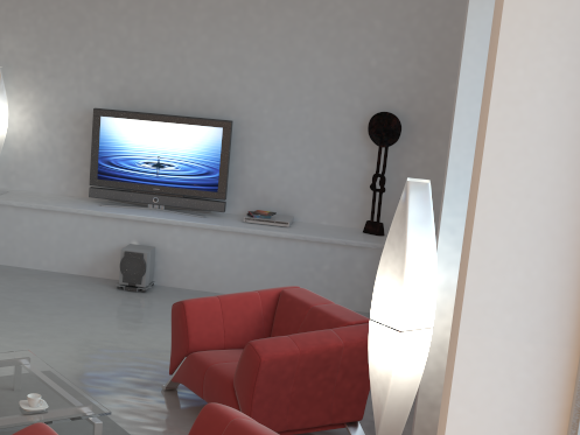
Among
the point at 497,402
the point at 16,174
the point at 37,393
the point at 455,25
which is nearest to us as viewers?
the point at 497,402

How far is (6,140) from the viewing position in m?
10.3

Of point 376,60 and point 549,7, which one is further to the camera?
point 376,60

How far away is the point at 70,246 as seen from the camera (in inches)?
383

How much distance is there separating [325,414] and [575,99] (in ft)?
12.9

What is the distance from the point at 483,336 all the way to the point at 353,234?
6851 mm

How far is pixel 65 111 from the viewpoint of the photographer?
33.3ft

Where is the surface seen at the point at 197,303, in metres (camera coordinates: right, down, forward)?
(-0.60, 0.56, 6.70)

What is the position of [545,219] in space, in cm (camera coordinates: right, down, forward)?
(63, 1, 268)

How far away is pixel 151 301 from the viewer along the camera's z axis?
9098mm

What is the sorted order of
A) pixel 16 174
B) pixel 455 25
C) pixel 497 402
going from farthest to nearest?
pixel 16 174 → pixel 455 25 → pixel 497 402

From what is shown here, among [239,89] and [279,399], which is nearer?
[279,399]

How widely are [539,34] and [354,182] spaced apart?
287 inches

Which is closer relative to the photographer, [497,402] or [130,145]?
[497,402]

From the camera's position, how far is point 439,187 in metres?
9.80

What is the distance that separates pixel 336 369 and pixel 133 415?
1.33 meters

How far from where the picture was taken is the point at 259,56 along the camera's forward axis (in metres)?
9.81

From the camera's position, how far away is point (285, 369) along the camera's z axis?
598 cm

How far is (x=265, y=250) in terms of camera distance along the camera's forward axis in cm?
949

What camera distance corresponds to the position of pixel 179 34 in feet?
32.4

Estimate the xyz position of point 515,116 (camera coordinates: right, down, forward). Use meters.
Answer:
(0.55, -0.25, 2.65)

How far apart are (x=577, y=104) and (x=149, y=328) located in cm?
608

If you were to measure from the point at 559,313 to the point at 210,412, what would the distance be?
2.48 meters
